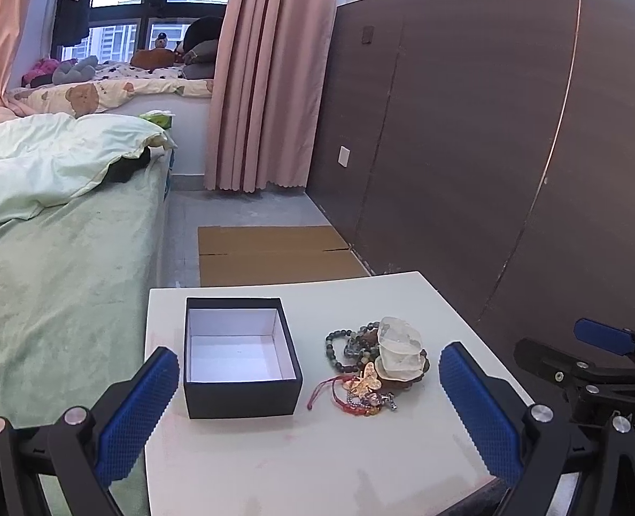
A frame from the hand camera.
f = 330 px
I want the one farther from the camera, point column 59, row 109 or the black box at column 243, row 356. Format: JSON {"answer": "point column 59, row 109"}
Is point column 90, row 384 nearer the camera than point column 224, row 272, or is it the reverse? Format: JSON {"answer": "point column 90, row 384"}
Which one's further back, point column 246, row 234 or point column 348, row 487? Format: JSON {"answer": "point column 246, row 234"}
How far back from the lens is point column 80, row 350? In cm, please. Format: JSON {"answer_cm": 29.6}
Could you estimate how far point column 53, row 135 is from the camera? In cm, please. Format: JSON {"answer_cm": 82.1}
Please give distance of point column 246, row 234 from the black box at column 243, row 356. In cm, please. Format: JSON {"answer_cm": 118.1}
